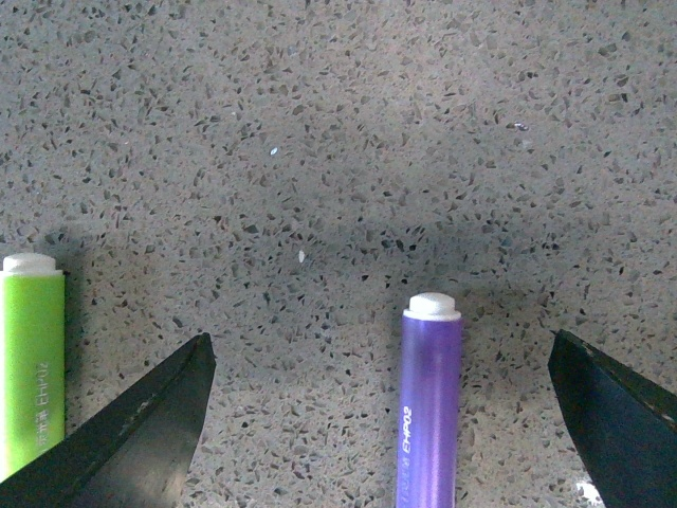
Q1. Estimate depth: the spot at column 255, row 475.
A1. ~12.0 cm.

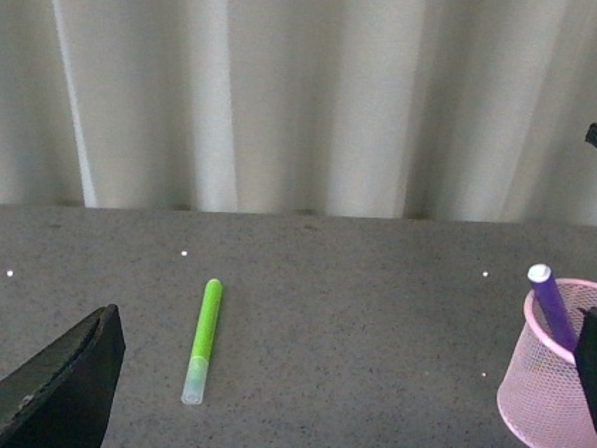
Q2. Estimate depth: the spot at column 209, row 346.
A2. ~46.3 cm.

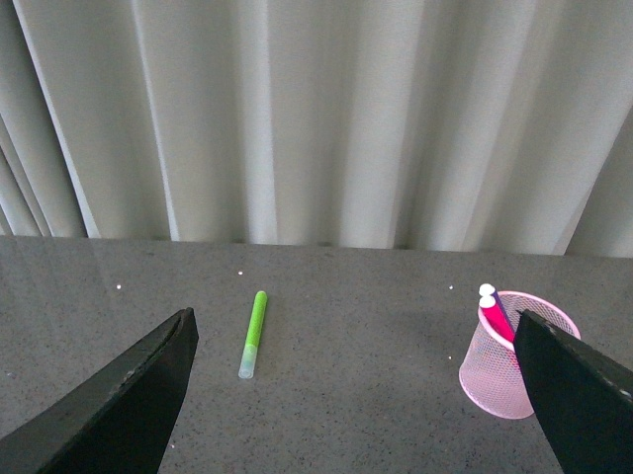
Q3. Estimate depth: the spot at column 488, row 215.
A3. ~65.5 cm.

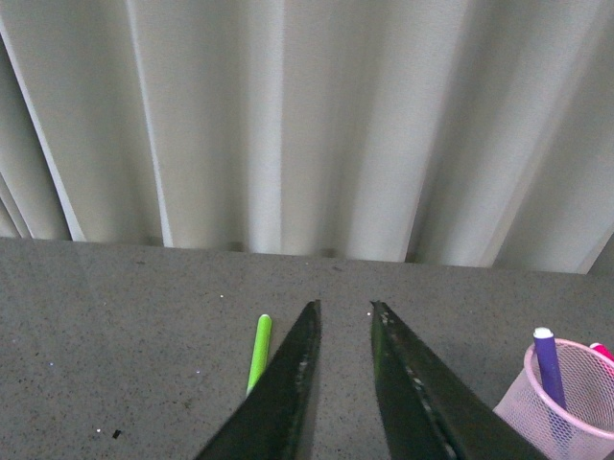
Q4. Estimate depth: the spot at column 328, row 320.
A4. ~47.5 cm.

